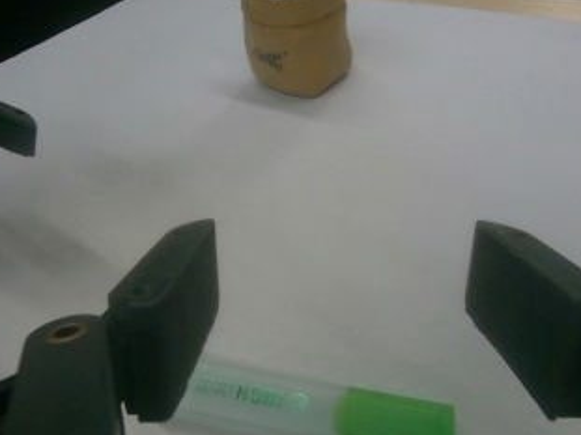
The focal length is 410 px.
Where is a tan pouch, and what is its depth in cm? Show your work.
Position in the image: (299, 55)
Endpoints: (245, 45), (350, 45)
Size in pixels = 350 - 245 = 105 px
True size ≈ 8.1 cm
Depth = focal length · true size / size in pixels = 410 · 8.1 / 105 = 31.6 cm
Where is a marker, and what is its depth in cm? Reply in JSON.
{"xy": [271, 407], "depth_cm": 16.8}
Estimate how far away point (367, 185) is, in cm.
24.7
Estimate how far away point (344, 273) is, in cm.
20.8
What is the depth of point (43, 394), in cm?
5.1
